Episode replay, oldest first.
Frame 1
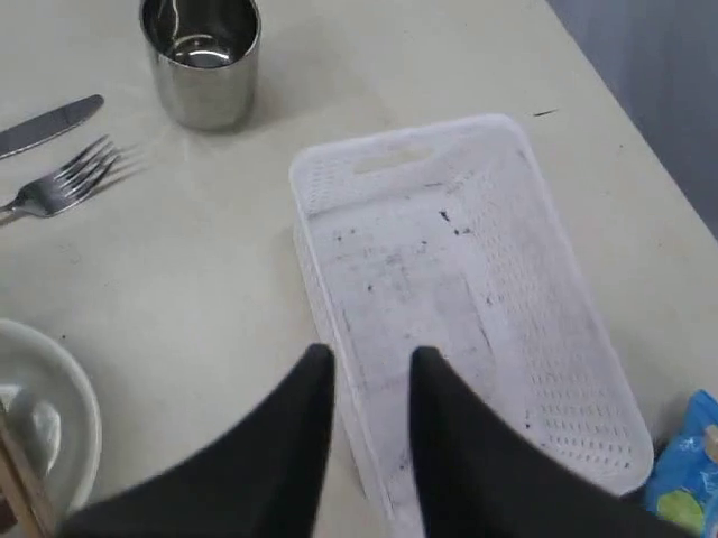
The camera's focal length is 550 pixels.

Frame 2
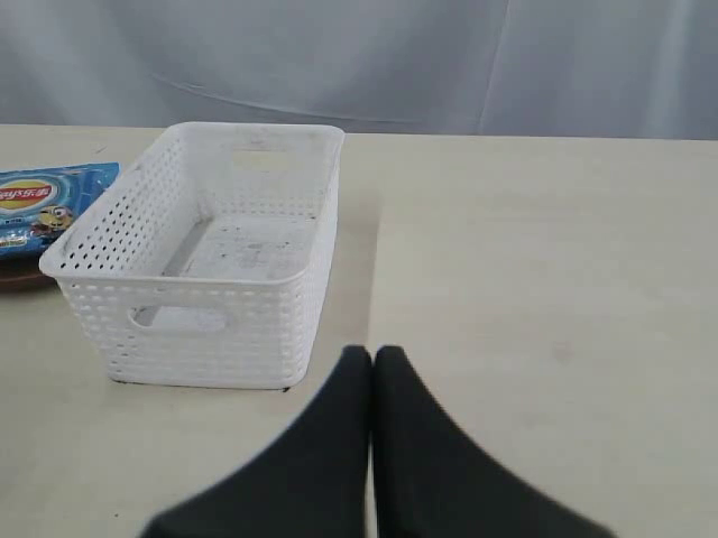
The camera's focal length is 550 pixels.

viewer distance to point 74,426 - 32.8 cm
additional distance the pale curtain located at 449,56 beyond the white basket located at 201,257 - 43.1 cm
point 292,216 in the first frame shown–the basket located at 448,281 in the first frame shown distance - 11.8 cm
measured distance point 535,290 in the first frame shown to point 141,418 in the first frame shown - 25.4 cm
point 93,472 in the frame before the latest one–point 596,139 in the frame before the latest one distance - 41.9 cm
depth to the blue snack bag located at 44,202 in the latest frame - 45.4 cm
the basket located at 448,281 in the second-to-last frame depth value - 38.9 cm
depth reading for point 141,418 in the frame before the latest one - 32.7 cm
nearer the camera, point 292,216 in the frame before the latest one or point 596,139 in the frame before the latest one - point 292,216 in the frame before the latest one
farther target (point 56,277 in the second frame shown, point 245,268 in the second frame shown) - point 245,268 in the second frame shown
